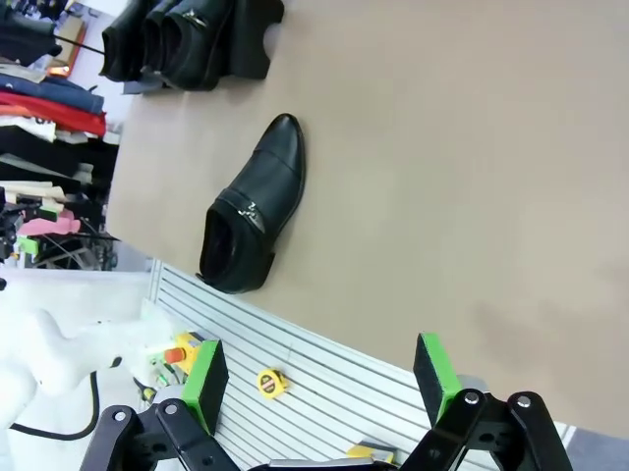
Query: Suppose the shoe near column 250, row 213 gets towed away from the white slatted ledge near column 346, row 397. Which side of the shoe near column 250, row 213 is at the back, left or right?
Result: right
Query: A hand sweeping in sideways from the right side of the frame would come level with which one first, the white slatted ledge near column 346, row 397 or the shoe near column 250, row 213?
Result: the white slatted ledge
